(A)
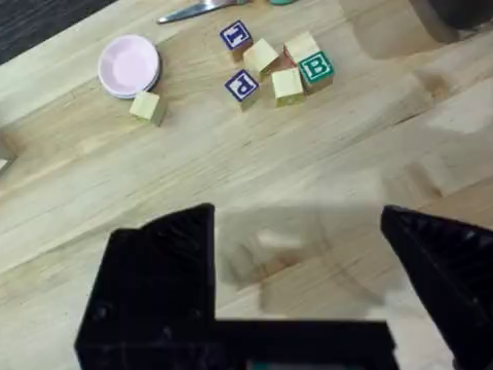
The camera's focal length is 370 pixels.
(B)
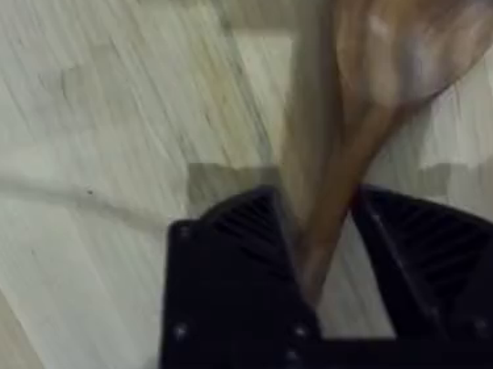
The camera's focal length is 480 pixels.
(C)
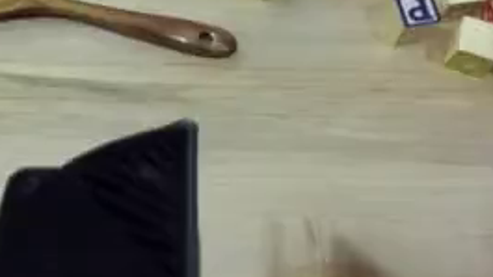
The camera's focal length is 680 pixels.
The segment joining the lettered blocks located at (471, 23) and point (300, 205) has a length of 0.187 m.
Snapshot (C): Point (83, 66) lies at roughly 0.495 m from the camera.
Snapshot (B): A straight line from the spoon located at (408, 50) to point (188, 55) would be 0.083 m long.
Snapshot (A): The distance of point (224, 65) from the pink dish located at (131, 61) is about 0.120 m.
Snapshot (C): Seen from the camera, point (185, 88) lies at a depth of 0.497 m.
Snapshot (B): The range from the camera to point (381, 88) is 0.185 m.
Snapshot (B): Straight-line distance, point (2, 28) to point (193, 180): 0.097 m.
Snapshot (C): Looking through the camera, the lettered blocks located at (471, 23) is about 0.508 m away.
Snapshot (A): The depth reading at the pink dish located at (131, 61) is 0.469 m.
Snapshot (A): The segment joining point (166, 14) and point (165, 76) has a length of 0.086 m.
